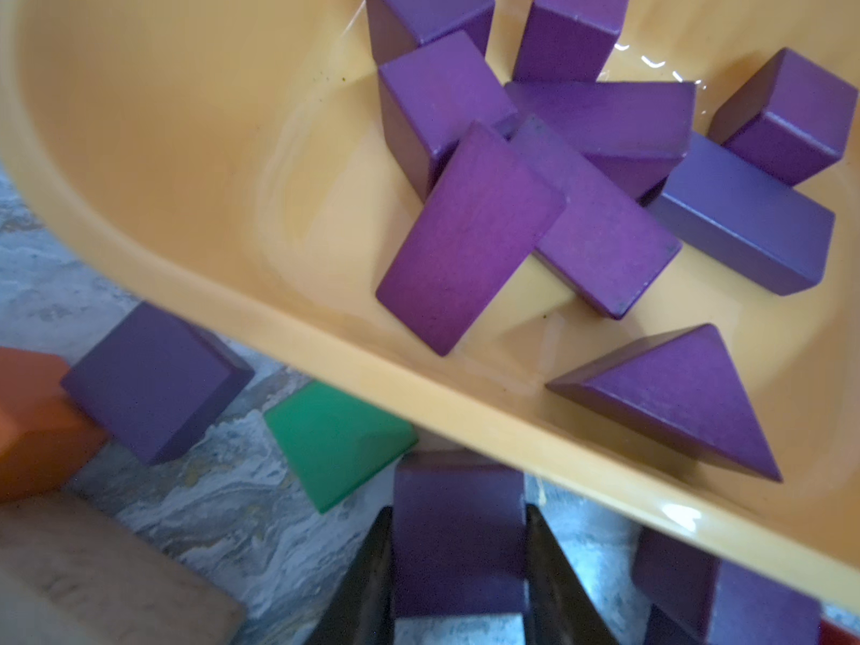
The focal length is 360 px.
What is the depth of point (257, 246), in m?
0.108
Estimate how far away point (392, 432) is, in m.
0.097
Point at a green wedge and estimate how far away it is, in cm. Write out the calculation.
Location: (334, 442)
Edges: (308, 383), (371, 478)
Apparent size = sqrt((371 - 308)^2 + (478 - 383)^2) = 114 px
True size ≈ 2.9 cm
Distance from the camera = focal length * true size / apparent size = 360 * 2.9 / 114 = 9.2 cm
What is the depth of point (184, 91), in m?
0.085
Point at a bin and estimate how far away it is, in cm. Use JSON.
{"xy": [115, 140], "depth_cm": 6.7}
